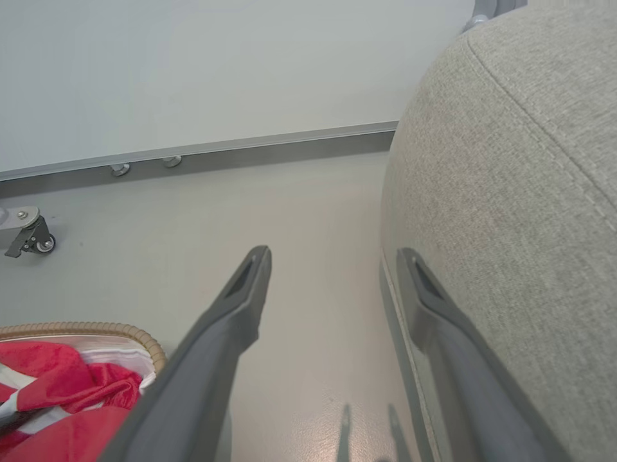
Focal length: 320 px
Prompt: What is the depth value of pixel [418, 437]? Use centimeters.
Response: 33.6 cm

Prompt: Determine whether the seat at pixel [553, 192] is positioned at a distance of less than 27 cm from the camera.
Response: yep

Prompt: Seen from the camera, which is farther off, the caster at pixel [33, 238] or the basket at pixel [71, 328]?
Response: the caster

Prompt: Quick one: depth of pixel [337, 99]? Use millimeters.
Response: 520 mm

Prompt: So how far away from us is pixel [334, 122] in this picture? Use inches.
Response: 21.8 in

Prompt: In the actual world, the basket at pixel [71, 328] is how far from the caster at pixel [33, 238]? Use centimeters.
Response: 33.4 cm

